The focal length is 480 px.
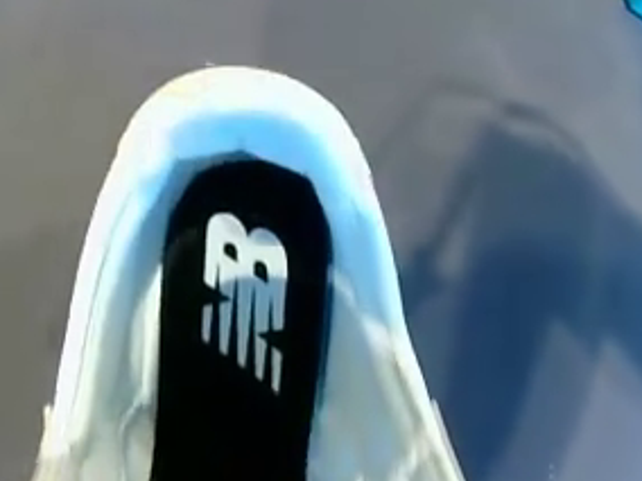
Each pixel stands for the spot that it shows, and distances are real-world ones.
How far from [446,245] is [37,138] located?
0.196 metres

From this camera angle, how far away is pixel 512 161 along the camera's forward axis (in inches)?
9.38

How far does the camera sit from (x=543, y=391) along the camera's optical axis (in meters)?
0.228

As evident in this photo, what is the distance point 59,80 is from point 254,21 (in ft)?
0.315

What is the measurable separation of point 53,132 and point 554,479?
12.53 inches

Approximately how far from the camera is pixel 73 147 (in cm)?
19.3

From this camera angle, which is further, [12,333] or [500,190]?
[500,190]

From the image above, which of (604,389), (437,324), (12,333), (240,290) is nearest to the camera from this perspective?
(240,290)

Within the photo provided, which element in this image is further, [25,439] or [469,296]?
[469,296]

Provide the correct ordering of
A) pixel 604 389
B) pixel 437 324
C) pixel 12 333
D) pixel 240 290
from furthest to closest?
pixel 604 389 > pixel 437 324 > pixel 12 333 > pixel 240 290

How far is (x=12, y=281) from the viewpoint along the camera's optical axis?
0.588ft

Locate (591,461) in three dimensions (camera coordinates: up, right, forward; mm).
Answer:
(-118, 170, 233)

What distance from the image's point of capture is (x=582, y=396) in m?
0.234

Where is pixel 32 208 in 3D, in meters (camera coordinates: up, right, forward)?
(0.021, -0.126, 0.185)

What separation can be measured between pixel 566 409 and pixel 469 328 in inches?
3.25

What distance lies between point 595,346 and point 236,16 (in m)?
0.257

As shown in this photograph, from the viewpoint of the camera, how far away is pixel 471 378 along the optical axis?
0.219 m

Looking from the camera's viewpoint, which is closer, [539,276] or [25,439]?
[25,439]

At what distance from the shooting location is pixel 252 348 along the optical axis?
0.499ft

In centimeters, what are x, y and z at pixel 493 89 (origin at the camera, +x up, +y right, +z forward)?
(8.7, 9.5, 24.2)

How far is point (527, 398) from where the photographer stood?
225 millimetres

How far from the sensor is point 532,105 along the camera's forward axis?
247 millimetres

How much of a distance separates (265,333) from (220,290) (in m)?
0.021
